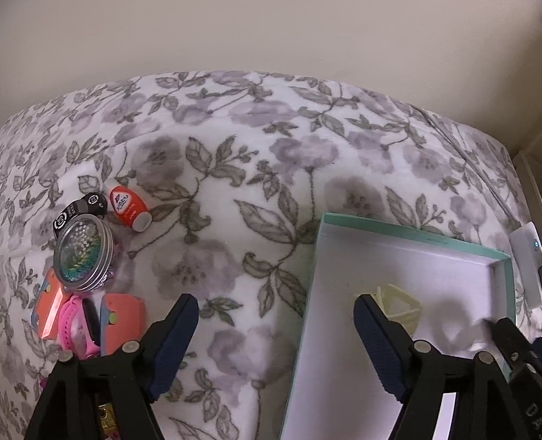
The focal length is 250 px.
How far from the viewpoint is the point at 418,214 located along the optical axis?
22.0 centimetres

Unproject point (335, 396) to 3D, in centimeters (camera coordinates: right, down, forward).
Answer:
(4.9, 13.3, 14.5)

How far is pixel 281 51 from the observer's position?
0.30 m

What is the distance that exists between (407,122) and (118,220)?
371mm

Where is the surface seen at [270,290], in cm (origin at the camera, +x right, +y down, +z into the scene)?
(0.0, 5.5, 18.6)

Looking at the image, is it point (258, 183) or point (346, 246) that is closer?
point (346, 246)

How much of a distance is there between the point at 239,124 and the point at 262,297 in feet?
0.62

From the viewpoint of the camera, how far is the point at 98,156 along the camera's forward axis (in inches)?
9.64

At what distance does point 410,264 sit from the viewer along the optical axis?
0.19 meters

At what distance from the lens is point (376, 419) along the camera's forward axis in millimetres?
134

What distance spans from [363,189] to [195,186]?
6.43 inches

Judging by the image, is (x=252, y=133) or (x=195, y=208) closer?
(x=195, y=208)

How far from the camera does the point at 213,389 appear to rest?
0.490 ft

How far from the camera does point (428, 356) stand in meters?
0.06

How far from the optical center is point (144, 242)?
0.656 feet

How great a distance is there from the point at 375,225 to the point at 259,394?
160mm
